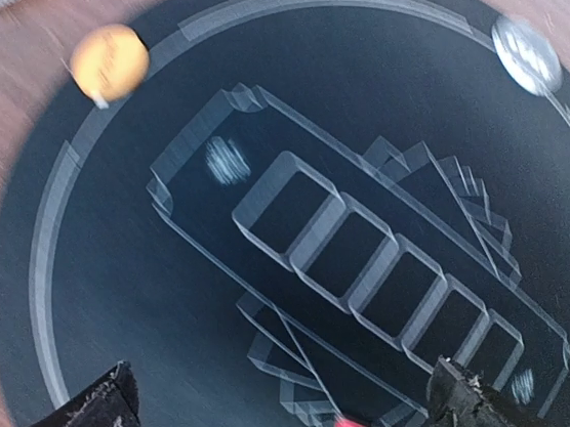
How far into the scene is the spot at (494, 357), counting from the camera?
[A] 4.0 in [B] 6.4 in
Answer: [B] 6.4 in
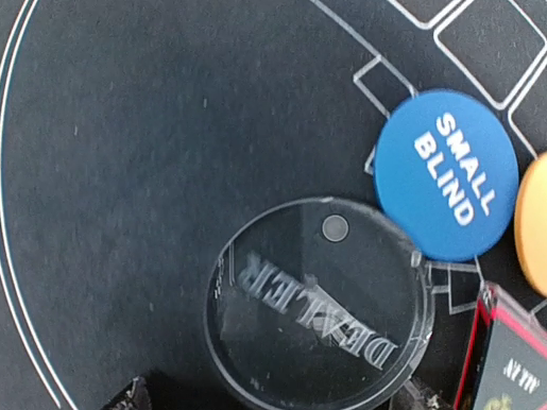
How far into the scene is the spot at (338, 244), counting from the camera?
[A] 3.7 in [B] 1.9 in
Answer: [A] 3.7 in
